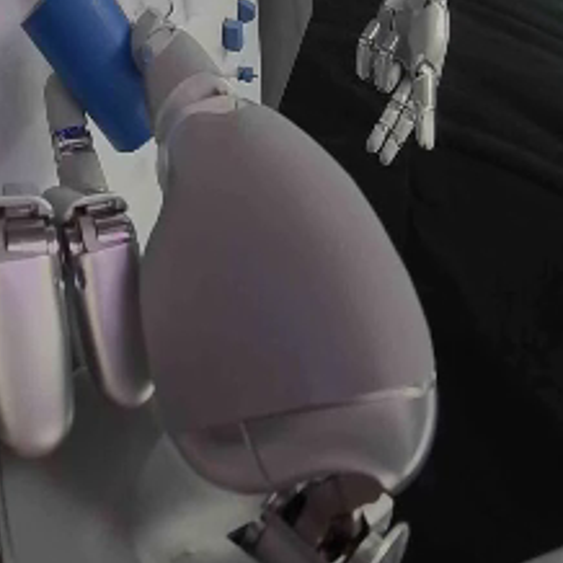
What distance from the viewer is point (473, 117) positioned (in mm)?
1065

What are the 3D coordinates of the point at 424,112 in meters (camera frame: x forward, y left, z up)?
(0.341, -0.157, 0.128)

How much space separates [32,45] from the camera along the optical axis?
0.105 m

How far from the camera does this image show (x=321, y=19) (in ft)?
3.798

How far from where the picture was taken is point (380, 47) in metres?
0.374

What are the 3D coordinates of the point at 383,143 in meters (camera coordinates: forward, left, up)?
(0.387, -0.121, 0.118)

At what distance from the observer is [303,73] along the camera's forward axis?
1.043 meters

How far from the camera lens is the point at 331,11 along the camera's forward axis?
118.7 cm

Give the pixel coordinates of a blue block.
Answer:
(91, 45)

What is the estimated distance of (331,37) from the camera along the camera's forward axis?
1127 millimetres

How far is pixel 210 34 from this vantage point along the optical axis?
0.255 m
